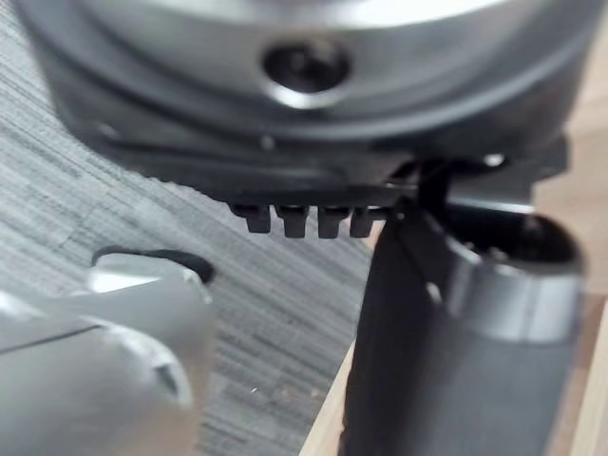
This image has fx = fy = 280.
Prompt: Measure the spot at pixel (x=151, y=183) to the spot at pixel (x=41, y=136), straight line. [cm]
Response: Around 18.6 cm

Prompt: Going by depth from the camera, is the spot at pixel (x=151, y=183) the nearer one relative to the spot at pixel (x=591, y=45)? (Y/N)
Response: N

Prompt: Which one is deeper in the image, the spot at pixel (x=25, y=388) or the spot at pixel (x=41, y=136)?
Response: The spot at pixel (x=41, y=136)

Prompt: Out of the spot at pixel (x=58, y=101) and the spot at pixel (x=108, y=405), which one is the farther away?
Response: The spot at pixel (x=108, y=405)

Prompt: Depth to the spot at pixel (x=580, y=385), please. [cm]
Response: Around 31.0 cm

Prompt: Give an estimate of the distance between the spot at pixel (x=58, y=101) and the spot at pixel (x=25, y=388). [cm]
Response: Around 14.2 cm

